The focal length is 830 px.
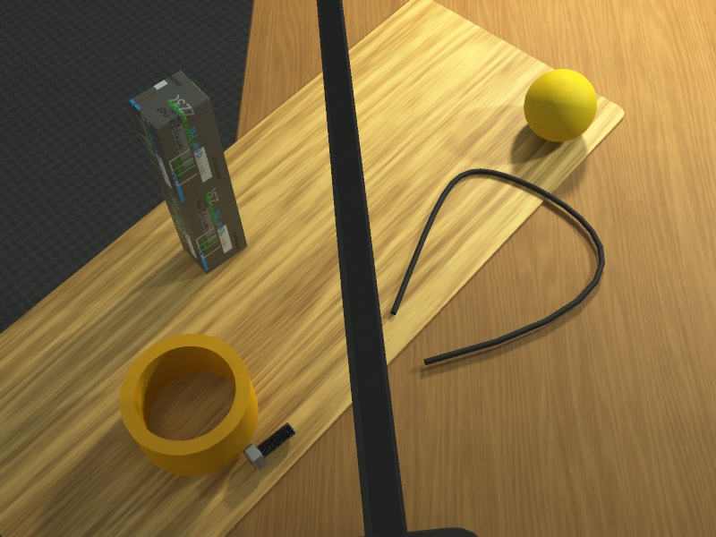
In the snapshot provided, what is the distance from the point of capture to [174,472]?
2.074ft

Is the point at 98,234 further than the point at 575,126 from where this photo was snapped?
Yes

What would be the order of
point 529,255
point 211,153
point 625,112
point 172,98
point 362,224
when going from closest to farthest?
point 362,224, point 172,98, point 211,153, point 529,255, point 625,112

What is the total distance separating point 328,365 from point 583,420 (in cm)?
20.7

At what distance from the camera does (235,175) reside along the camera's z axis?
78.7cm

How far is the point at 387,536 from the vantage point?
19.1 centimetres

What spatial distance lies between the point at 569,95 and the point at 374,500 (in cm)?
61.6

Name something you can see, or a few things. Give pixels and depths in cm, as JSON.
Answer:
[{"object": "bolt", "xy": [268, 447], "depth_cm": 63.3}, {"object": "box", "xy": [191, 168], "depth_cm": 61.9}]

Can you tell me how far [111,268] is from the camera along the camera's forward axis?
2.416 ft

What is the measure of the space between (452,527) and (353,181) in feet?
1.395

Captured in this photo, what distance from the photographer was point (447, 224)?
752mm

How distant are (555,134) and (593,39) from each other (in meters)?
0.173

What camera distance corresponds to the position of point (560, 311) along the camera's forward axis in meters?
0.697

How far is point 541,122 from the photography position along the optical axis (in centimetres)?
76.0

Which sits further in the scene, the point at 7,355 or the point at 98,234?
the point at 98,234

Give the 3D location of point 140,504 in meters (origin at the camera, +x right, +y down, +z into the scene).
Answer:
(-0.163, 0.177, 0.626)

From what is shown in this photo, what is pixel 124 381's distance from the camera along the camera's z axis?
62.6cm

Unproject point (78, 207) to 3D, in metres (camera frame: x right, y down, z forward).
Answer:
(-0.586, -0.128, 1.744)
